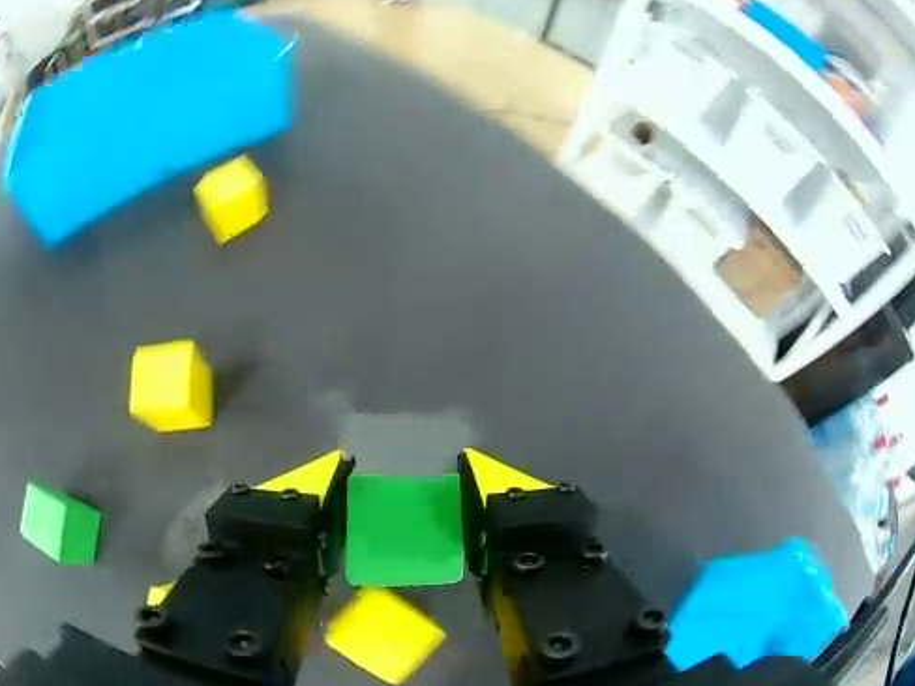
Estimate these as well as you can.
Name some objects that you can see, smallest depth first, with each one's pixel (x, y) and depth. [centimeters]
yellow cube: [383, 634]; 10.6 cm
yellow cube: [171, 383]; 14.4 cm
yellow cube: [231, 197]; 20.4 cm
white shelf: [615, 175]; 117.8 cm

